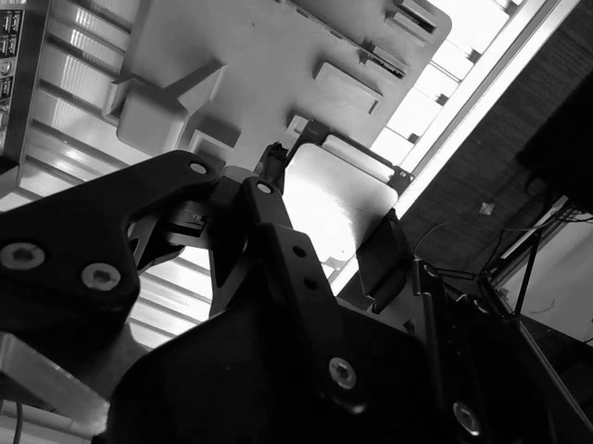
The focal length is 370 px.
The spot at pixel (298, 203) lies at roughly 14.9 cm from the camera.
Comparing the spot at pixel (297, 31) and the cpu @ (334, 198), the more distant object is the spot at pixel (297, 31).
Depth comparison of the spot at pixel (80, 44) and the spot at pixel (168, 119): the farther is the spot at pixel (80, 44).
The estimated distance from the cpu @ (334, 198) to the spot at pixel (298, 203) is 1.4 cm.
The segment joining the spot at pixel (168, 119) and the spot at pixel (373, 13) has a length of 18.7 cm.
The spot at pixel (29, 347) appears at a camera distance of 5.7 cm.
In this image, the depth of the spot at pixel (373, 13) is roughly 27.5 cm.
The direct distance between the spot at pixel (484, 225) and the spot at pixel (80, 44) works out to 132.9 cm.
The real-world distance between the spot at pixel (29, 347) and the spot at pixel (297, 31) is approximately 28.3 cm.
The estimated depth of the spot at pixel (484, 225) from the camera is 130.4 cm.
